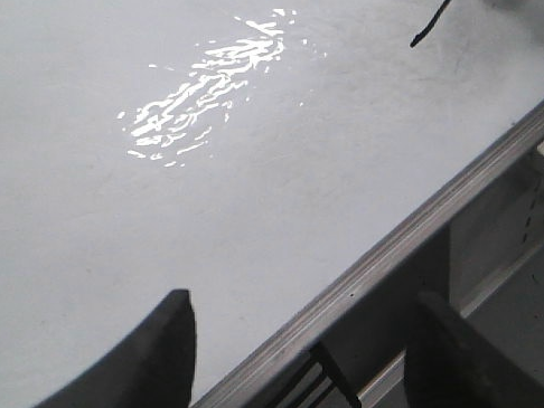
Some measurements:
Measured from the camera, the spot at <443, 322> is 9.6 cm away.
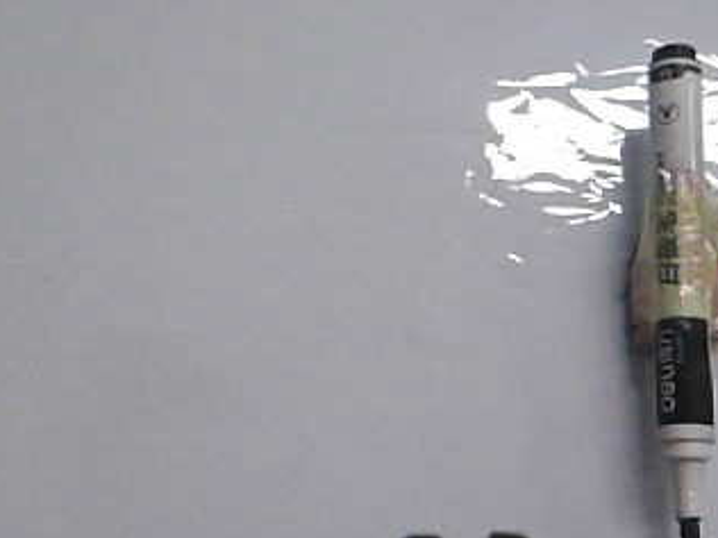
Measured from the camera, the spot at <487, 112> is 33.4 cm away.
